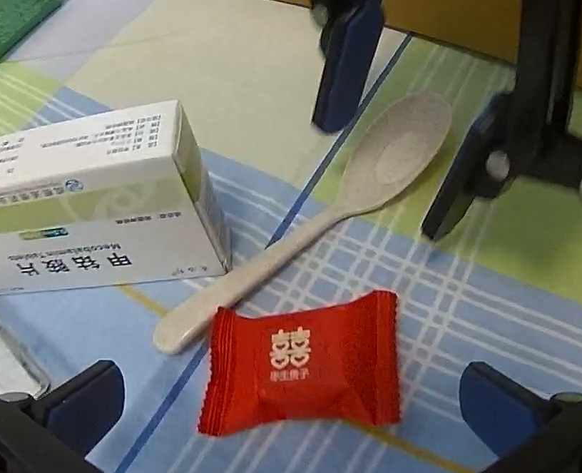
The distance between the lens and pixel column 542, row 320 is 18 cm.
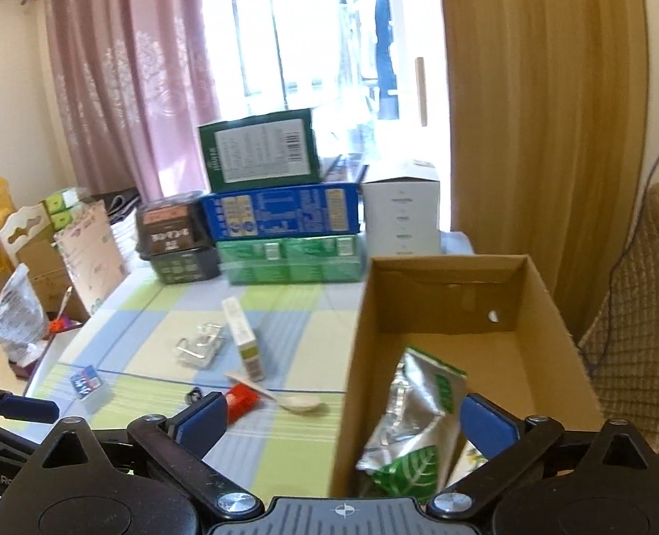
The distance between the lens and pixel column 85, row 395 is 45 cm.
